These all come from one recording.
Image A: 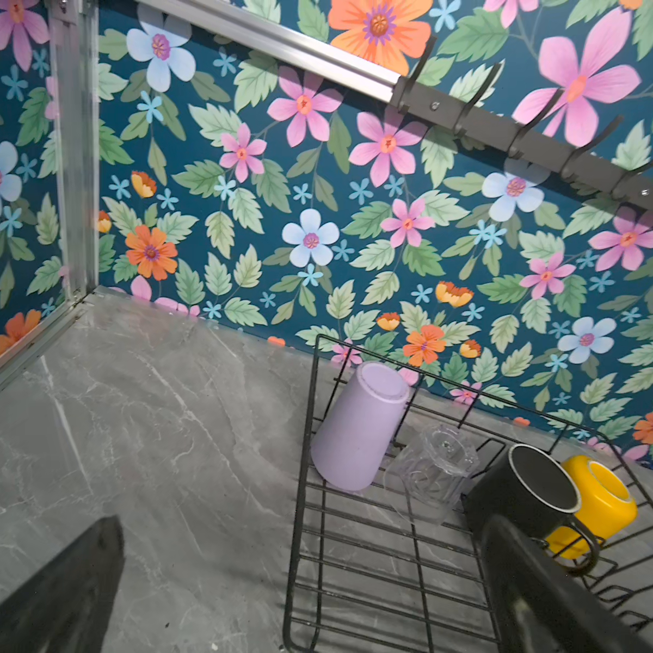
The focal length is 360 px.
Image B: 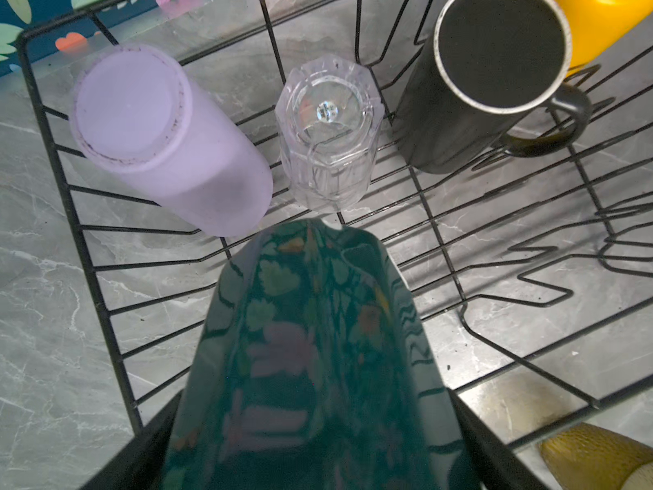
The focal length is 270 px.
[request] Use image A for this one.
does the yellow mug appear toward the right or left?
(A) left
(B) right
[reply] B
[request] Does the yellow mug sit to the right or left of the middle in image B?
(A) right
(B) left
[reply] A
